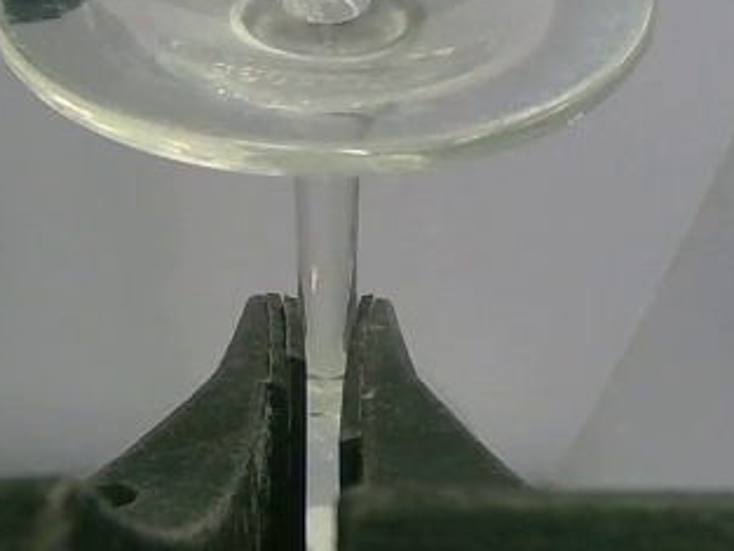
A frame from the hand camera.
- the point at (631,430) range from camera: 0.87 m
- range to the point at (500,235): 0.76 m
- sensor-to-point at (238,345) distance: 0.12 m
- range the point at (500,235) to the point at (631,430): 0.25 m
- farther from camera (the point at (87,277) vs the point at (692,432)): the point at (692,432)
